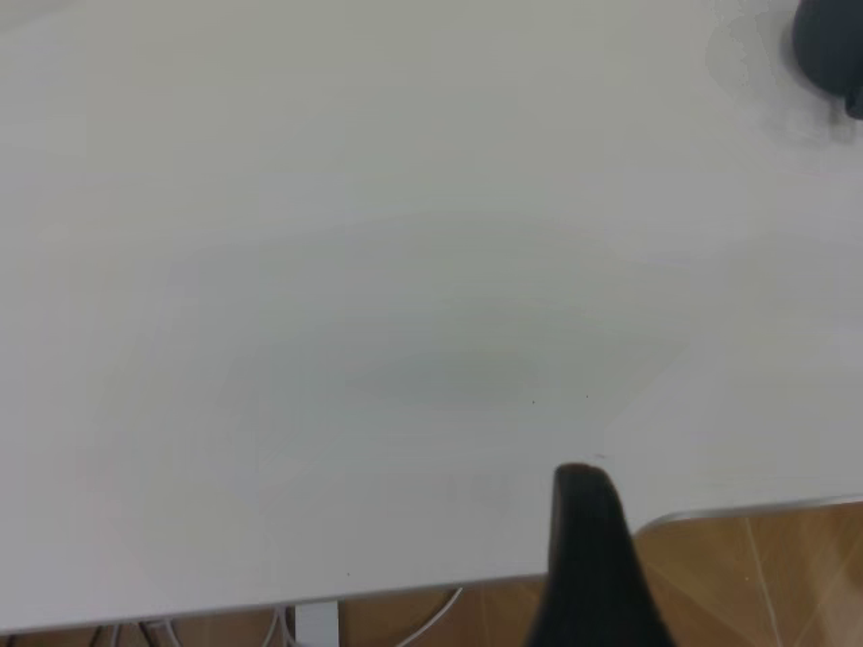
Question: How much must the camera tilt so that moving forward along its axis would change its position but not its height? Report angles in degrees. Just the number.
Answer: 65

